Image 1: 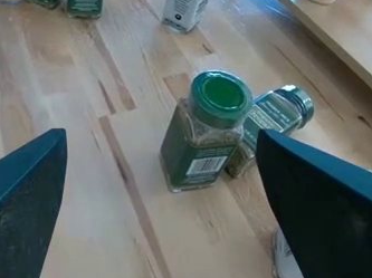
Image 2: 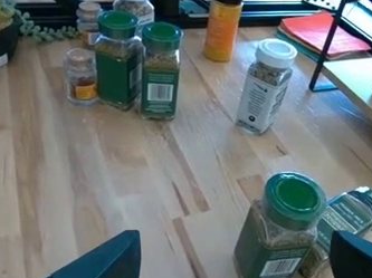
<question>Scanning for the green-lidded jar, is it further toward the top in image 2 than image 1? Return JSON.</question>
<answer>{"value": "no"}</answer>
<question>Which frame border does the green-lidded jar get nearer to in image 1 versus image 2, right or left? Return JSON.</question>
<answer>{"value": "left"}</answer>
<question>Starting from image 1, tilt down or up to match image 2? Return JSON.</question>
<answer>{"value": "up"}</answer>
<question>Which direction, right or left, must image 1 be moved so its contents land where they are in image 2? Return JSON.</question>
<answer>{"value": "right"}</answer>
